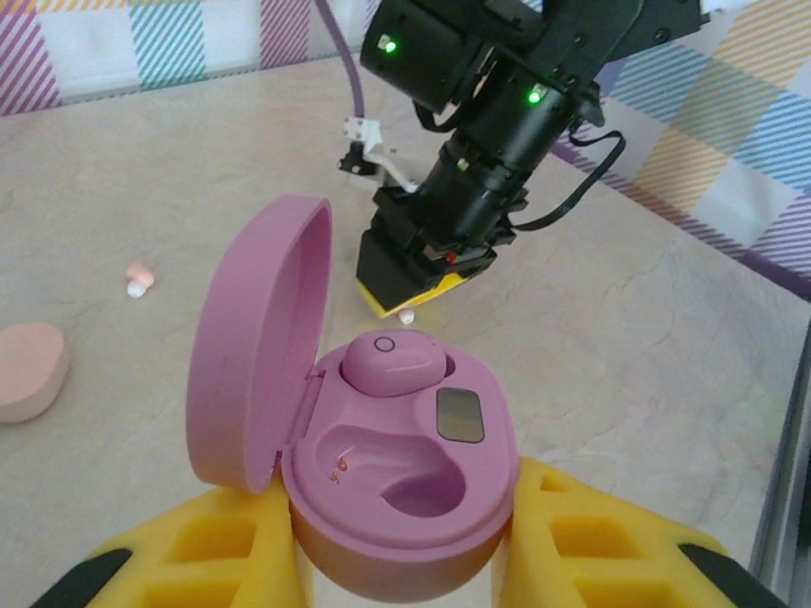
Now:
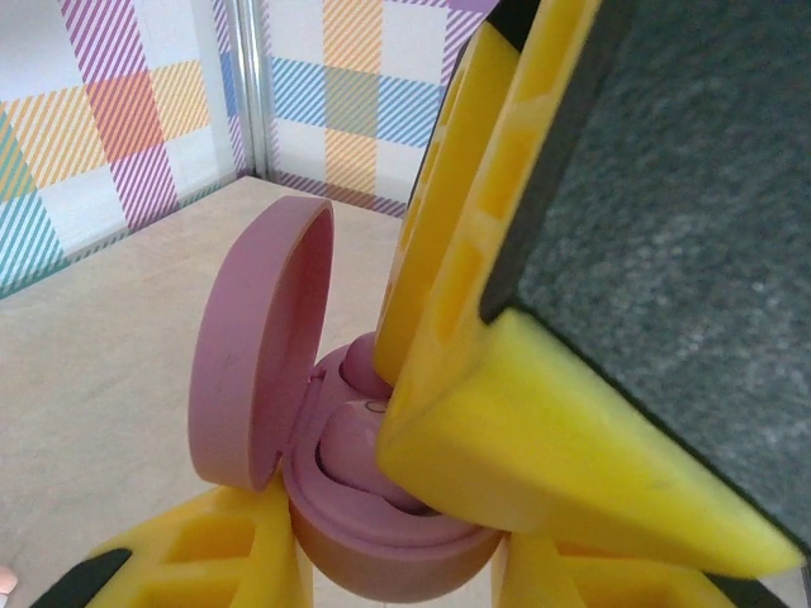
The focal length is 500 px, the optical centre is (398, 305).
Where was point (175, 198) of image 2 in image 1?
[305, 51]
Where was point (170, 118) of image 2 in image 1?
out of view
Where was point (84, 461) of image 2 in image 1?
[206, 224]
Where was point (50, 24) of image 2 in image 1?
out of view
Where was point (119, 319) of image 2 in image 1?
[245, 133]
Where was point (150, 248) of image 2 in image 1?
[277, 86]
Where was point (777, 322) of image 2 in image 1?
out of view
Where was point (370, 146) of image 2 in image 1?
hidden
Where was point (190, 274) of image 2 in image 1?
[309, 115]
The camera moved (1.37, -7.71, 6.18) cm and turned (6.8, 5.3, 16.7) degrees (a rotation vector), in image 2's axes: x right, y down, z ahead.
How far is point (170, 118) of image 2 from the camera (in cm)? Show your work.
Match in image 1: out of view, so can't triangulate
Depth: about 64.9 cm
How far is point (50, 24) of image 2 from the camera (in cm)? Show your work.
Match in image 1: out of view, so can't triangulate
Depth: about 48.8 cm
